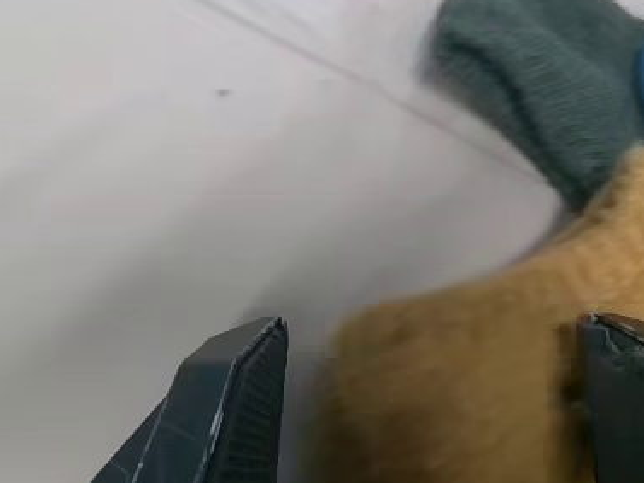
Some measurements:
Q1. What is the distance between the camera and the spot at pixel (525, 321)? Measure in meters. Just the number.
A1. 0.095

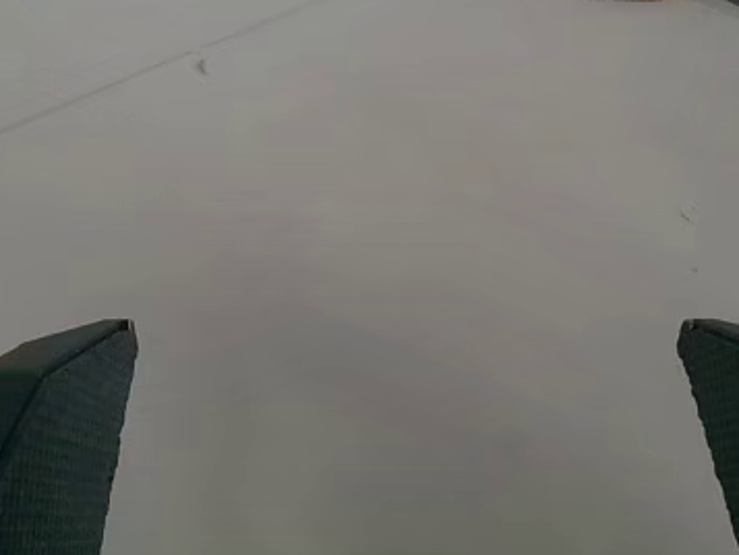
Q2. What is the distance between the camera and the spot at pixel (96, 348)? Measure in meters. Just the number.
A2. 0.089

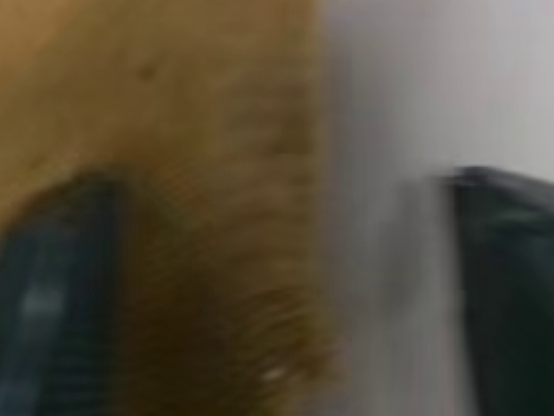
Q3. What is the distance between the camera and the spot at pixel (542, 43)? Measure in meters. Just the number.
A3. 0.120

